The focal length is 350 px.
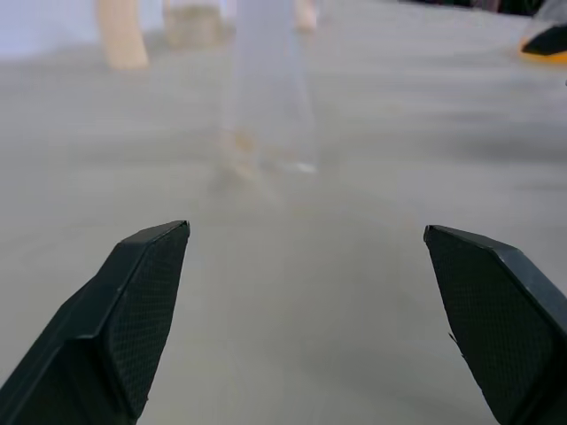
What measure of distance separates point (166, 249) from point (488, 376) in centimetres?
7.5

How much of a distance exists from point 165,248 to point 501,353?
0.074 metres

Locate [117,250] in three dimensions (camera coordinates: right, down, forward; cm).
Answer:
(-3.5, 0.8, 7.3)

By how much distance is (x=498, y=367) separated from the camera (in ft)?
0.224

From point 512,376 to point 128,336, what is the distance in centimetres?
7.2

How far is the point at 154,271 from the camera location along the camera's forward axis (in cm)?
7.4

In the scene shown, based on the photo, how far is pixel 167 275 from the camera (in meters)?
0.082

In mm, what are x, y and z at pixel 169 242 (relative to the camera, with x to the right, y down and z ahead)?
(-27, 7, 85)

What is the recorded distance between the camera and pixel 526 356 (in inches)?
2.44

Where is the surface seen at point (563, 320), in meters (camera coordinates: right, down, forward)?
(0.047, 0.018, 0.058)

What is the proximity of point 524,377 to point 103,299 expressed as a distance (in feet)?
0.251

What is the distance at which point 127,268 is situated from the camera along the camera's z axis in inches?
2.64

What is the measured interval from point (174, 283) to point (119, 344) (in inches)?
1.10

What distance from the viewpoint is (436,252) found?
0.096m

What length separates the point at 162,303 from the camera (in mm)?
79

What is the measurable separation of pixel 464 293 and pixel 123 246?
77 millimetres

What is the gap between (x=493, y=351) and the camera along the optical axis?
0.070 m

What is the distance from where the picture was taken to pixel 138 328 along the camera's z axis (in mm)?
67
